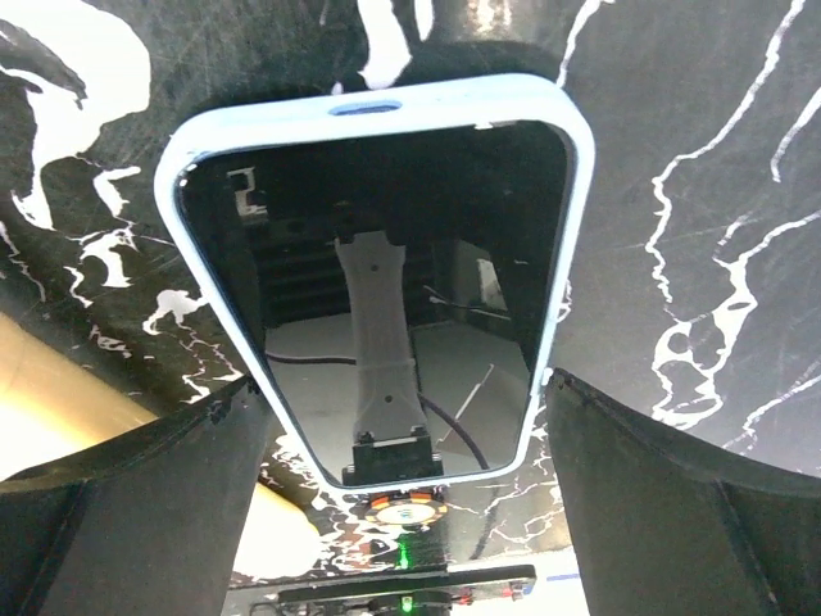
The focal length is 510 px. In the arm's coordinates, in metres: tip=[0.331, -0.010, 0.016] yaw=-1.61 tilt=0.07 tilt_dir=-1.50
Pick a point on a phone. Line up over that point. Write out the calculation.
Phone: pixel (375, 240)
Where the gripper would land: (406, 379)
Gap right in the picture ~ -0.005 m
Gap up in the picture ~ 0.060 m
Picture right, in the arm's axes = (cos(yaw), sin(yaw)) = (cos(-1.61), sin(-1.61)) = (-0.039, -0.999)
Picture up, in the arm's axes = (-sin(yaw), cos(yaw)) = (0.999, -0.039)
Move = gap right * picture right + gap up * picture up = -0.005 * (-0.039, -0.999) + 0.060 * (0.999, -0.039) = (0.060, 0.003) m
Target = tip + move = (0.331, -0.010) + (0.060, 0.003) = (0.391, -0.007) m
Length of the move = sqrt(0.060**2 + 0.003**2) = 0.060 m
Lined up before moving (within 0.02 m)? 0.060 >= 0.02, so no
